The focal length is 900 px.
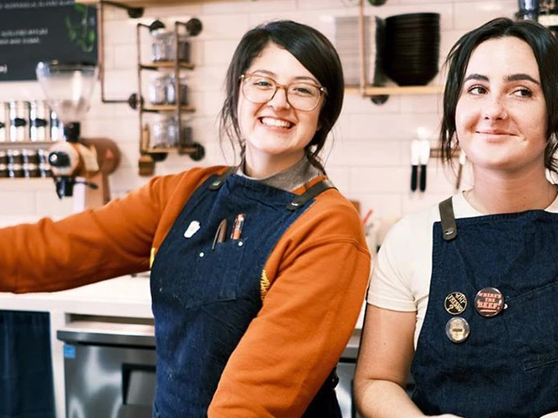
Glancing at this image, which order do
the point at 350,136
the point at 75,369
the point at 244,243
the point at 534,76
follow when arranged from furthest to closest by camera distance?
the point at 350,136, the point at 75,369, the point at 244,243, the point at 534,76

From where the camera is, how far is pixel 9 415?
3239 mm

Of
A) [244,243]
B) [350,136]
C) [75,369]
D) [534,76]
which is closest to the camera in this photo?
[534,76]

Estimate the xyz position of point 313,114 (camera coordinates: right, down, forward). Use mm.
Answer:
(65, -179, 1713)

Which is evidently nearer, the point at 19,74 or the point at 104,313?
the point at 104,313

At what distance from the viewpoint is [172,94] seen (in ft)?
12.4

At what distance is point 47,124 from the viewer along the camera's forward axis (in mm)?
4024

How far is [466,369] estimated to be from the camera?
147 cm

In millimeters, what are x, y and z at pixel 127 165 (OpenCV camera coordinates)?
(-660, -188, 3986)

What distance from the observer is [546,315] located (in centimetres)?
145

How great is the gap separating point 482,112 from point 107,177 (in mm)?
2708

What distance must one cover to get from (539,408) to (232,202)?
71 cm

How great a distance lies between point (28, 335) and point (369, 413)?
6.51 feet

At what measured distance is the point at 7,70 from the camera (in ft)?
13.7

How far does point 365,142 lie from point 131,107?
3.38ft

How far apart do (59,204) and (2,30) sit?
838mm

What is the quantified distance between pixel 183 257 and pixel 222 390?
1.11 ft

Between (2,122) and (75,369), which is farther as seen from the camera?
(2,122)

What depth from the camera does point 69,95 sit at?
12.0 feet

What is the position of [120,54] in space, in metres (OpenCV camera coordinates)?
(-0.69, -0.67, 3.99)

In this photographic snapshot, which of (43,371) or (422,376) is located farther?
(43,371)

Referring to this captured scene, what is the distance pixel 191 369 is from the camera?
5.57 ft

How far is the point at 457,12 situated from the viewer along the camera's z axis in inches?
136
